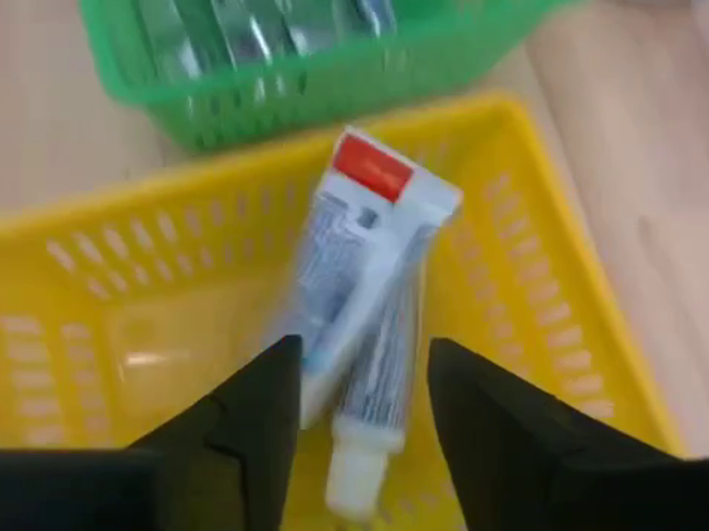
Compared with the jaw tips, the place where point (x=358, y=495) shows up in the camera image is lower.
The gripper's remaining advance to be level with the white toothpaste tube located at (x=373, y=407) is 0.8 in.
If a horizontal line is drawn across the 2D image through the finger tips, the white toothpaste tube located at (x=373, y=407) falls below it.
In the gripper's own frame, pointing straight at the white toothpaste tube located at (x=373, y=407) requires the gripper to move down.
